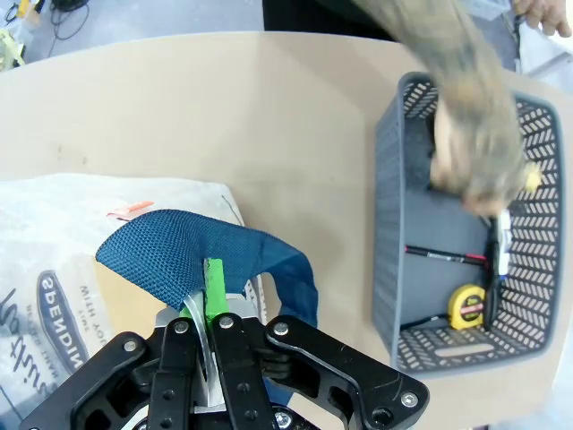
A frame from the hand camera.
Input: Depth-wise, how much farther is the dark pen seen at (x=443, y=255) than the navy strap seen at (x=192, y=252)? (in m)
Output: 0.191 m
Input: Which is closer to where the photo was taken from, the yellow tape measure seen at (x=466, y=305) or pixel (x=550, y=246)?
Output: pixel (x=550, y=246)
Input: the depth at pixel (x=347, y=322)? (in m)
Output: 0.339 m
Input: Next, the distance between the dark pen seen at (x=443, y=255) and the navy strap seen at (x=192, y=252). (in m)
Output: 0.286 m
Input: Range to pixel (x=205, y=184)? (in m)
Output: 0.328 m
